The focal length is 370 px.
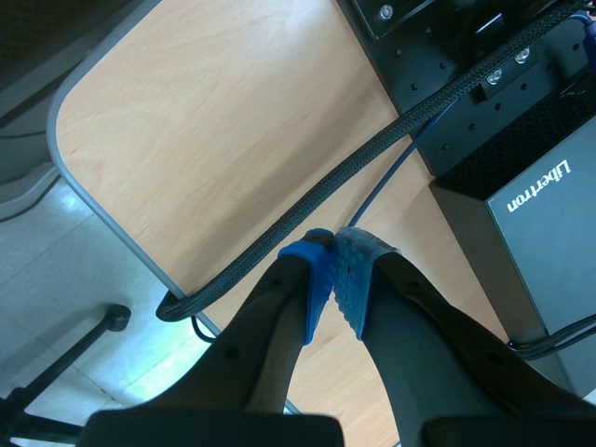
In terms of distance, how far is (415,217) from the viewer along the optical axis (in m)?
0.347

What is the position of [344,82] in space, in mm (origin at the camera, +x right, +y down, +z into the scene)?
(35, -122, 299)

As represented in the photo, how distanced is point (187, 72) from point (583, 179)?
0.315m

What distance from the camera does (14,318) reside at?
3.436ft

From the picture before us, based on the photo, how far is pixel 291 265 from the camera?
0.100 m

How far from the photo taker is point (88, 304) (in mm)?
1089

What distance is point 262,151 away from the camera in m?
0.298

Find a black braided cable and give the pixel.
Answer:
[372,154]

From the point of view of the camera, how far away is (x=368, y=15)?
0.900 ft

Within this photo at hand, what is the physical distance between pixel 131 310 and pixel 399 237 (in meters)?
1.019

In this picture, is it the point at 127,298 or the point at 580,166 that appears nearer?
the point at 580,166

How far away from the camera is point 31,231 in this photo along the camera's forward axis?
0.991 m

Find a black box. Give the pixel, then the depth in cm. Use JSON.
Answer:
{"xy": [540, 214], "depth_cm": 28.4}

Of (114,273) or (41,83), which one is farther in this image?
(114,273)

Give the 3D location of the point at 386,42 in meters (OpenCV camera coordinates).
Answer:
(0.068, -0.150, 0.289)

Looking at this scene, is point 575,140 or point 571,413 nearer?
point 571,413

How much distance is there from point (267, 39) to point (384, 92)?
105mm

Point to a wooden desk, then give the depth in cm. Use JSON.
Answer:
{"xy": [215, 122], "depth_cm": 28.3}

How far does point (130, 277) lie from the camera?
1095mm

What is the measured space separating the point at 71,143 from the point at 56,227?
90.4 cm
